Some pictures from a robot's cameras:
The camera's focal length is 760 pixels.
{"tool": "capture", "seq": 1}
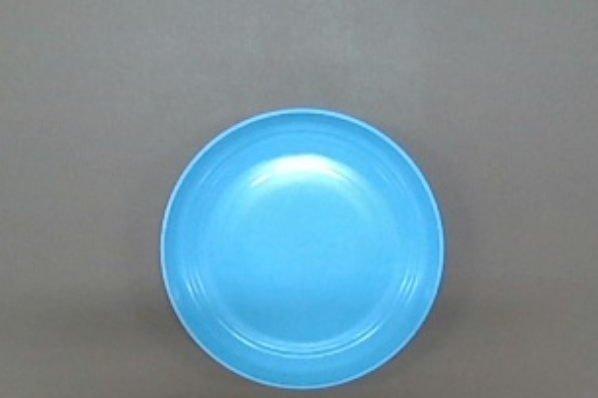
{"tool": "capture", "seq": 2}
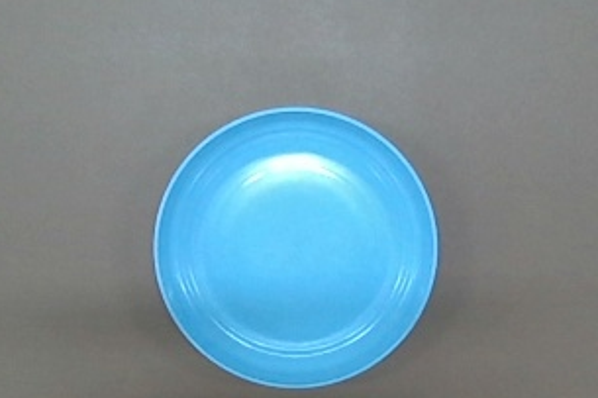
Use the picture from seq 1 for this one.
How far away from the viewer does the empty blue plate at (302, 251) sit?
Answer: 55.2 cm
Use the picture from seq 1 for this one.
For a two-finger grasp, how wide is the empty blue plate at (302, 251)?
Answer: 19.9 cm
